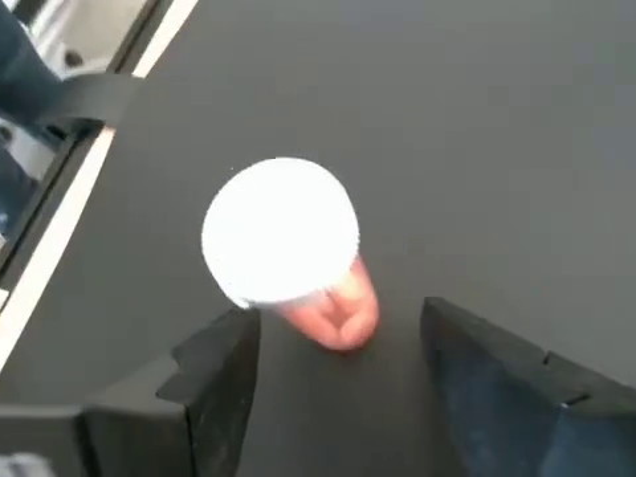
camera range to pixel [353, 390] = 11.6 centimetres
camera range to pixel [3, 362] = 14.4 centimetres
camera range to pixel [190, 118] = 16.9 centimetres
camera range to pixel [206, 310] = 13.4 centimetres
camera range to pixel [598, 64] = 13.8 centimetres
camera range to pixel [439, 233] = 12.7 centimetres
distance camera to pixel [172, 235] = 14.8 centimetres
